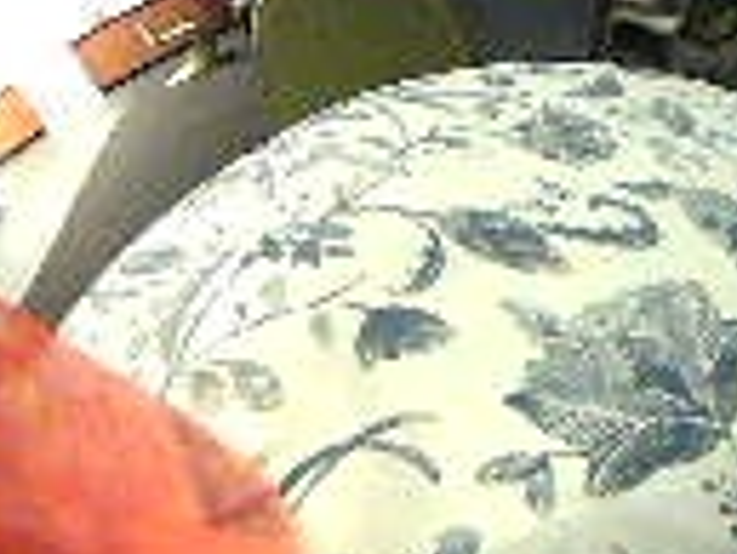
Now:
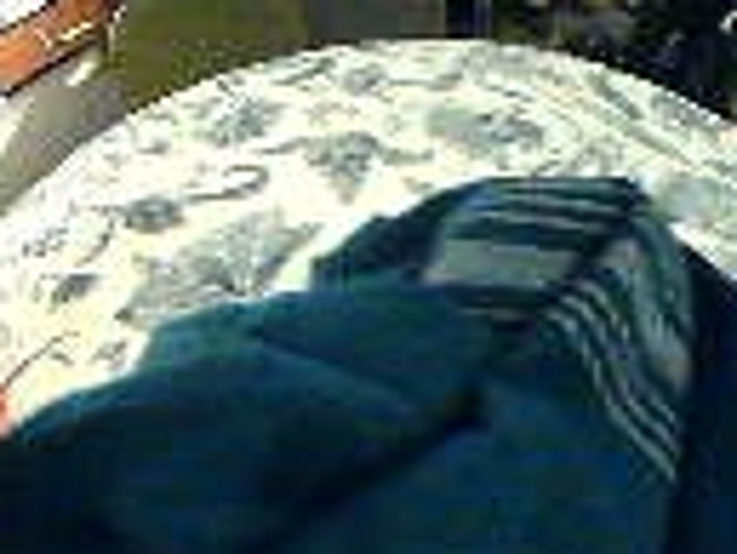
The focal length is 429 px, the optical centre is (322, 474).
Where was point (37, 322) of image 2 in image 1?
[336, 379]
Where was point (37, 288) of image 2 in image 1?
[316, 316]
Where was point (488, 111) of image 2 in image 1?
out of view
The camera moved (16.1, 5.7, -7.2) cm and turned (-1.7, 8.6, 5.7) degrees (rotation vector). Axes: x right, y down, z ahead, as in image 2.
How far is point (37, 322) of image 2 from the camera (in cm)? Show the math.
Match in image 1: (336, 379)
Lens distortion: too large to triangulate
Depth by eye ≈ 23.7 cm
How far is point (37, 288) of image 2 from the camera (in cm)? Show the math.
Match in image 1: (316, 316)
Lens distortion: too large to triangulate
Depth by eye ≈ 24.8 cm
